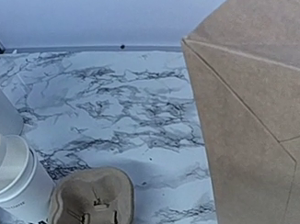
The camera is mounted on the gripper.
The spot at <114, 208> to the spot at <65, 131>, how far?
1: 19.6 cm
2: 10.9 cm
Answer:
1
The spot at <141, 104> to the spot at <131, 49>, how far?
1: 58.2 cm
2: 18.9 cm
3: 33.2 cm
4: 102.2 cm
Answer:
2
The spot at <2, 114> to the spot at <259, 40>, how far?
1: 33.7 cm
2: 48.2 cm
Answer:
2
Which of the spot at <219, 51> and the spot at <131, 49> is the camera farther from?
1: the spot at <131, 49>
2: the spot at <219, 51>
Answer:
1
